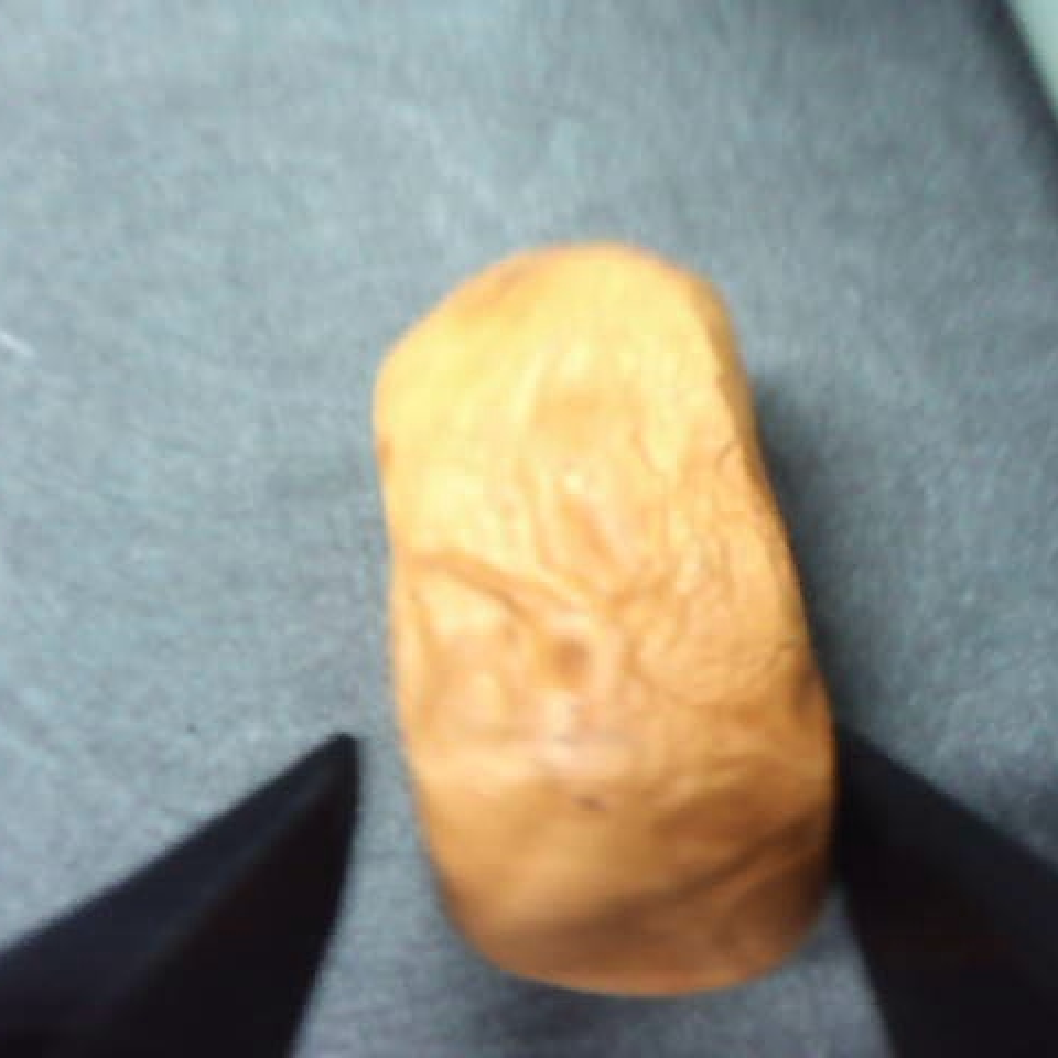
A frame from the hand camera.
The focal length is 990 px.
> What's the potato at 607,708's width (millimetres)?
Roughly 46 millimetres
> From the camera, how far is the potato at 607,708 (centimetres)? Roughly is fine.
Roughly 10 centimetres
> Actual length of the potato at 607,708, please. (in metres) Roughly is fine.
Roughly 0.09 metres
